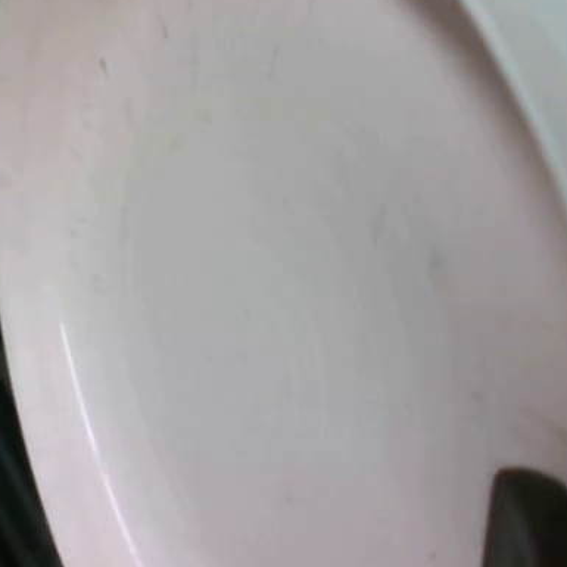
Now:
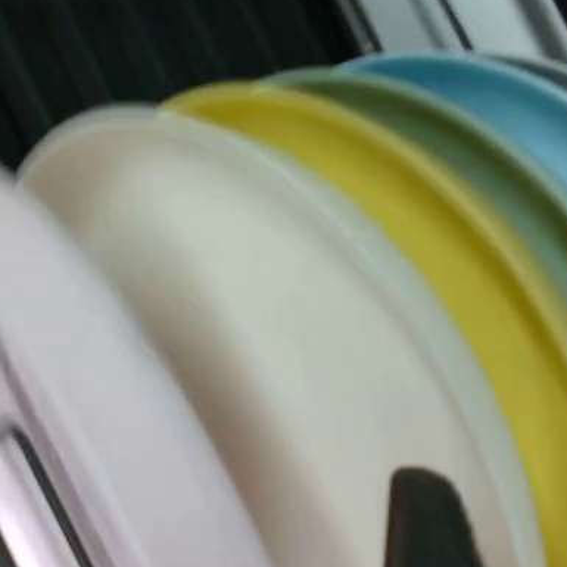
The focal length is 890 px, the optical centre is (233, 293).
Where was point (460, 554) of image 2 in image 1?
on the gripper
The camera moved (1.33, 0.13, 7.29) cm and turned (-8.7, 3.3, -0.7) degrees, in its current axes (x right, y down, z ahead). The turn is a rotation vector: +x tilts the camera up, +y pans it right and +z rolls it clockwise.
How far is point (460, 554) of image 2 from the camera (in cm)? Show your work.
Same point in image 1: it moves with the camera, so can't triangulate
Depth by eye ~ 9.3 cm
